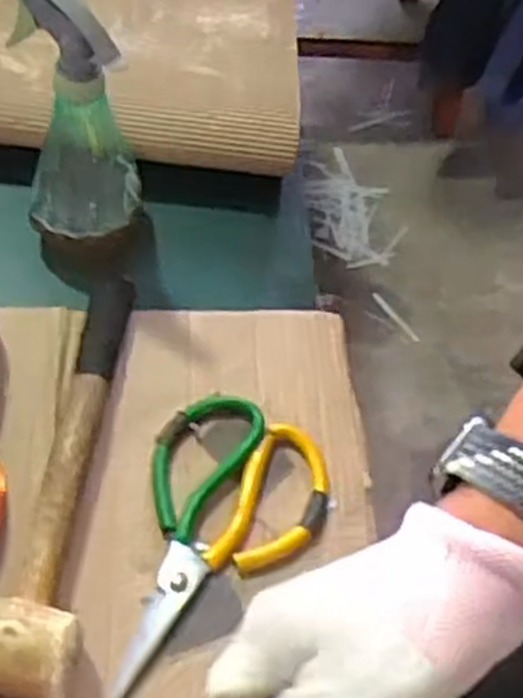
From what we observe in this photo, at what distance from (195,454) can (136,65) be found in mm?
296

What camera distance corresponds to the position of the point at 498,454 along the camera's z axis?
336mm

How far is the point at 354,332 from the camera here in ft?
5.289

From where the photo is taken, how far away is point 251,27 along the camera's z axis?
2.369 ft

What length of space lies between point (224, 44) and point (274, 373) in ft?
0.917

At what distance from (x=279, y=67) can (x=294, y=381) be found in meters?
0.253

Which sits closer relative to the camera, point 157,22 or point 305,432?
point 305,432

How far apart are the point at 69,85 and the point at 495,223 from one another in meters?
1.397

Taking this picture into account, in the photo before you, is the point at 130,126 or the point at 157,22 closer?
the point at 130,126

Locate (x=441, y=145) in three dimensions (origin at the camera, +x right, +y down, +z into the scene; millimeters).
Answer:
(376, -431, 1911)

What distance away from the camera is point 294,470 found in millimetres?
563

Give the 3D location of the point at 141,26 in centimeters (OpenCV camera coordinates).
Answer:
(-9.7, -26.3, 69.9)

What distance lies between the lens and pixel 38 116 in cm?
62.6

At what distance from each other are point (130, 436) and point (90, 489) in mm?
44

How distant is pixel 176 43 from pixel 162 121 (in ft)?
0.304

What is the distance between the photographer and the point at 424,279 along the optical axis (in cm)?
169.1

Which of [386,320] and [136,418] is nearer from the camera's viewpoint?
[136,418]

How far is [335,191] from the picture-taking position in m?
1.792

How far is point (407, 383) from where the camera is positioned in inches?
61.74

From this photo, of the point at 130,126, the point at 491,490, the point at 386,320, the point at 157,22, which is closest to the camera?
the point at 491,490

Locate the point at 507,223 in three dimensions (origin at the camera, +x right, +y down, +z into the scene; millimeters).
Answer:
(467, -245, 1774)

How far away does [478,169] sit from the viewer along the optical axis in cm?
190.0

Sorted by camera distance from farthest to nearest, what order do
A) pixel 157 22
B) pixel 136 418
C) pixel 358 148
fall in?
pixel 358 148 > pixel 157 22 > pixel 136 418
